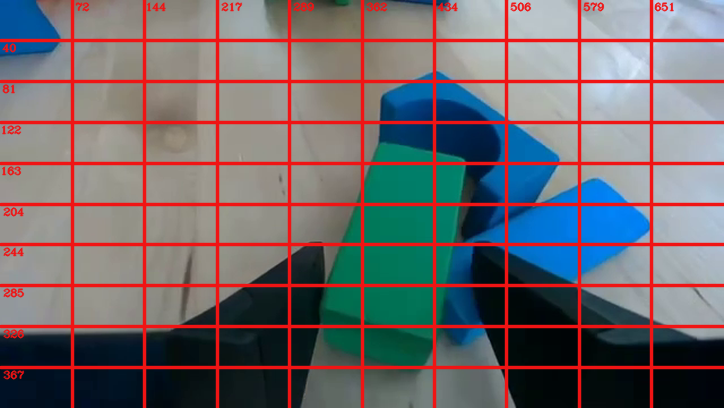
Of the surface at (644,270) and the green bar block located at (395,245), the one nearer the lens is the green bar block located at (395,245).
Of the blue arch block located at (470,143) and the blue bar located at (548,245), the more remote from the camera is the blue arch block.
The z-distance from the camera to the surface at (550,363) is 70 mm.
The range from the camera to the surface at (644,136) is 160 mm.
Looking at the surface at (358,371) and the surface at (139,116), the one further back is the surface at (139,116).
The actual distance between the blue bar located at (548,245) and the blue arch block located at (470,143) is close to 45 mm.
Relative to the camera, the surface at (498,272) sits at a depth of 89 mm.
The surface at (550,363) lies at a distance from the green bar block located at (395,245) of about 42 mm.
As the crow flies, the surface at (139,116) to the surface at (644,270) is 215 mm.
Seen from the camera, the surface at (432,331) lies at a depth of 83 mm.
